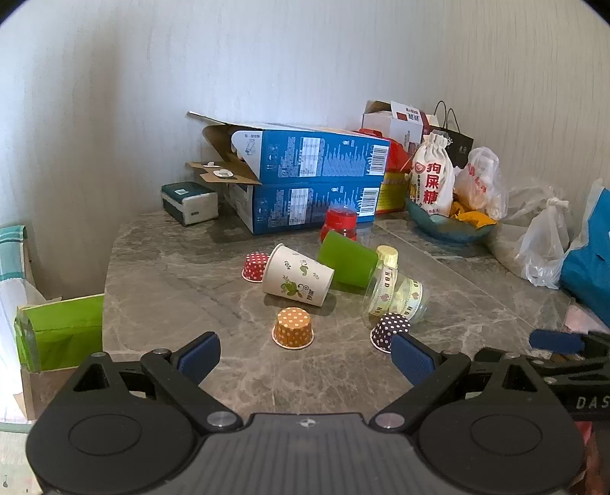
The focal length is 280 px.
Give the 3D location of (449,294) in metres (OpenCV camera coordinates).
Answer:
(0.244, 0.045, 0.435)

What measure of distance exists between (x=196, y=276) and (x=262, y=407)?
244 millimetres

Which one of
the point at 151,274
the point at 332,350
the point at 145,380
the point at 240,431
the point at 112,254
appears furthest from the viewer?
the point at 112,254

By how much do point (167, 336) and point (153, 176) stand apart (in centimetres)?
47.9

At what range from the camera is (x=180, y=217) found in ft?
1.858

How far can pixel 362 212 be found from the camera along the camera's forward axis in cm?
65.5

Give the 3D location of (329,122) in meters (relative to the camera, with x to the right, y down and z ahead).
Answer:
(0.075, -0.446, 0.784)

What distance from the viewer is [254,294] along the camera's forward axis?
394 millimetres

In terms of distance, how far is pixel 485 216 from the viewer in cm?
55.4

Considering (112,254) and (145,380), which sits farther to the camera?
(112,254)

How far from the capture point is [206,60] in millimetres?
523

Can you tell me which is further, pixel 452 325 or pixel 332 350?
pixel 452 325

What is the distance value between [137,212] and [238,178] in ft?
1.054

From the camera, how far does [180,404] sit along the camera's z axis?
6.2 centimetres

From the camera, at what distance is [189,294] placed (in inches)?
14.89

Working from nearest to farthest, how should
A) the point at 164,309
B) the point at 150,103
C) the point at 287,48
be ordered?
1. the point at 164,309
2. the point at 150,103
3. the point at 287,48

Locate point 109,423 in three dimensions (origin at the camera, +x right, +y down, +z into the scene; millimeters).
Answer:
(-46, 37, 48)

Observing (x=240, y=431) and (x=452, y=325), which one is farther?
(x=452, y=325)

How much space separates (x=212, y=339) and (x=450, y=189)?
0.630 meters

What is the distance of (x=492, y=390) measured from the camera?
6.3cm

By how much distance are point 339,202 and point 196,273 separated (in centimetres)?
34.2

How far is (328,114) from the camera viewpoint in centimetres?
76.8

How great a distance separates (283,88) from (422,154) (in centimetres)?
40.7
